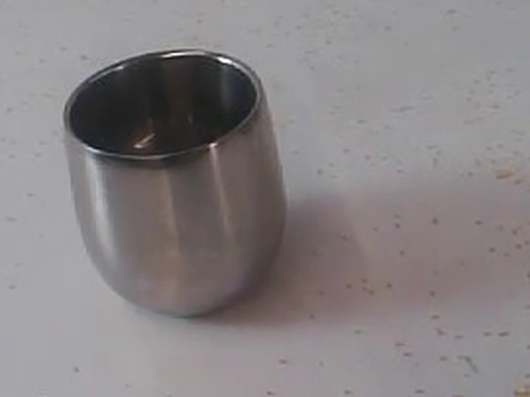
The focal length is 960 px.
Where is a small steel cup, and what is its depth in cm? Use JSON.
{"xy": [175, 175], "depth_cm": 30.3}
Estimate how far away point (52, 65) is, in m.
0.51
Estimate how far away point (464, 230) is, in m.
0.37
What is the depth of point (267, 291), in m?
0.36
